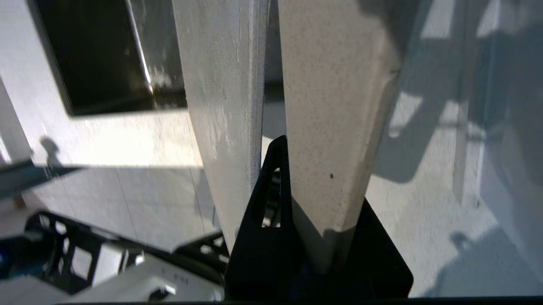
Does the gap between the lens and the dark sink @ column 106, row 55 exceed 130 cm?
No.
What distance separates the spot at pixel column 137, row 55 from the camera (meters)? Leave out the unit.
0.681
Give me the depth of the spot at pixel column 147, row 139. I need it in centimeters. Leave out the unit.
47.9
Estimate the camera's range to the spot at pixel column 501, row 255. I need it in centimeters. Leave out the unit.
32.1
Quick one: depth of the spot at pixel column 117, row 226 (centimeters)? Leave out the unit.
201.2
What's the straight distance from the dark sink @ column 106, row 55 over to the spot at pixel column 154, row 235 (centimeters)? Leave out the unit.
157.2
